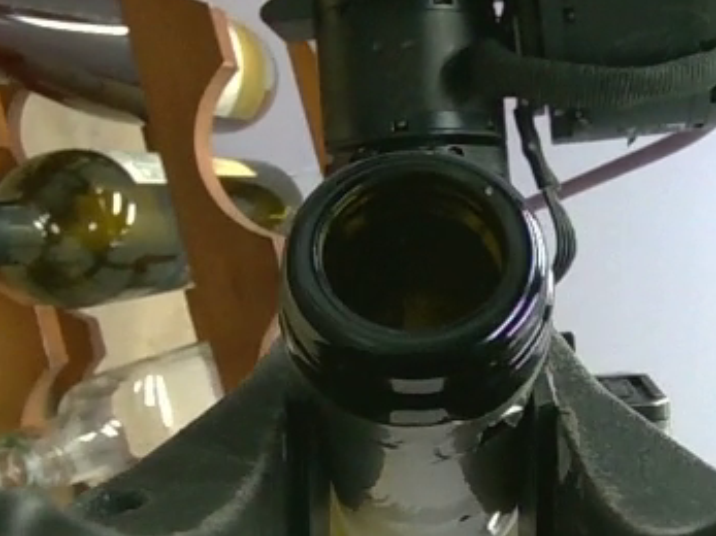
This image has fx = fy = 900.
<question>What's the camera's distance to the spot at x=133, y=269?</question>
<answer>42.6 centimetres</answer>
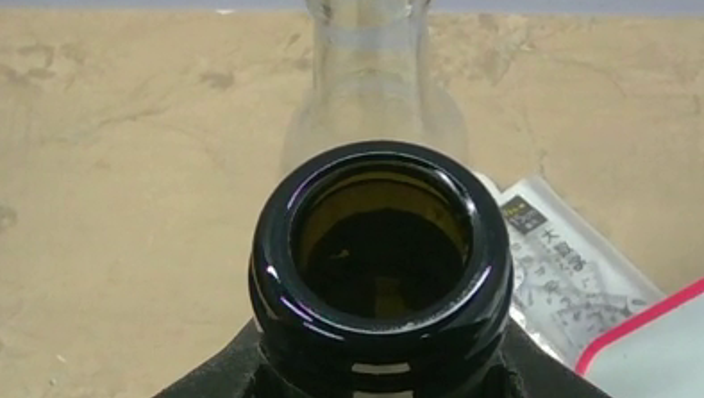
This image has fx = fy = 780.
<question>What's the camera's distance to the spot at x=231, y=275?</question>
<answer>42.0 centimetres</answer>
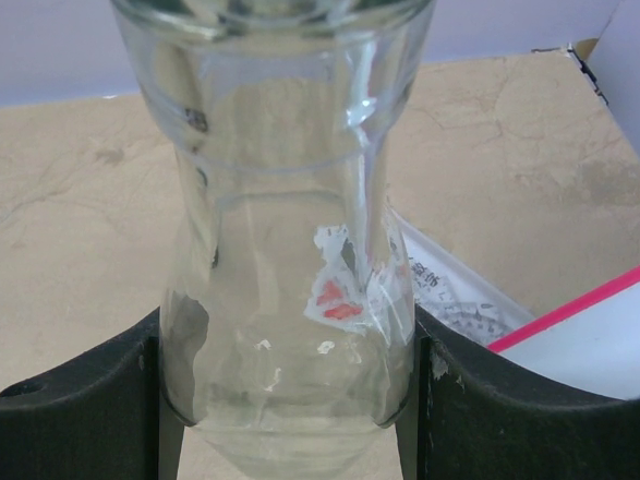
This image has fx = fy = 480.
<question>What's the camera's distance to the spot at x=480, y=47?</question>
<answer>43.6 centimetres</answer>
